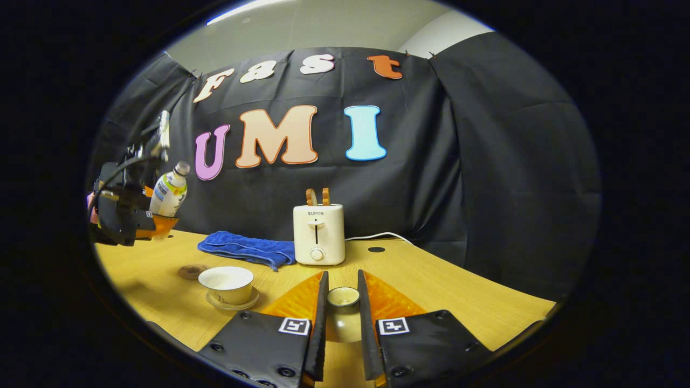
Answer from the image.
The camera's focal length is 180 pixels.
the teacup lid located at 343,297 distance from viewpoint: 11.1 cm
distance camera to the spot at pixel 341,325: 8.5 cm
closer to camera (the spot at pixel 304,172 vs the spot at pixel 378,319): the spot at pixel 378,319
